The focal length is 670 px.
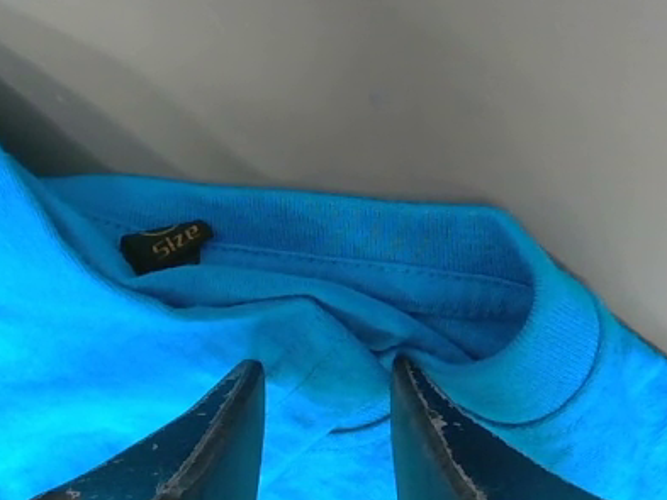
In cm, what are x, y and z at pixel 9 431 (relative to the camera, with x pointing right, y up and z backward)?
(-9.6, -5.4, -19.5)

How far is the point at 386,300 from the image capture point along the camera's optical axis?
0.456ft

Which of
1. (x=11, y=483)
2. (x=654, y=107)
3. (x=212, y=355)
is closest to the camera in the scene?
(x=654, y=107)

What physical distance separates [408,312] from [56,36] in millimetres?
93

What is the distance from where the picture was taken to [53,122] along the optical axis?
0.150 m

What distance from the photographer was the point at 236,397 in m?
0.115

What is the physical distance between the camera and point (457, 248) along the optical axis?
0.130 meters

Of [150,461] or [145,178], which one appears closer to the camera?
[150,461]

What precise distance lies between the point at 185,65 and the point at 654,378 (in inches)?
4.34

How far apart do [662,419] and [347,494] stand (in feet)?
0.266

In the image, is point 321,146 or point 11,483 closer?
point 321,146

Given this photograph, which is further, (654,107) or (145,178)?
(145,178)

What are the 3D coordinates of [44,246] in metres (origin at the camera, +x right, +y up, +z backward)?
(-0.055, 0.001, -0.128)

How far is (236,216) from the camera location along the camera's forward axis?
14.1cm

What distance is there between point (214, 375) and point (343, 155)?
0.206 feet

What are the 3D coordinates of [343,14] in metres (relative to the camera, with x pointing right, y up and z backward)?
(0.002, 0.041, -0.119)

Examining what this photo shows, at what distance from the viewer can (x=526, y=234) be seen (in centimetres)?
12.5

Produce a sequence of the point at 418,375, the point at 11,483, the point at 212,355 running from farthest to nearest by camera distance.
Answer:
the point at 11,483 → the point at 212,355 → the point at 418,375

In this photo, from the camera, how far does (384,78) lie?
0.400 ft

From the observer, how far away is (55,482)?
20.6 centimetres

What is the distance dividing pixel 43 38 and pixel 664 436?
0.495 ft

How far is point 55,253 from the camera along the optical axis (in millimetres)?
128

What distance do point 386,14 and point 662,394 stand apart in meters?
0.089
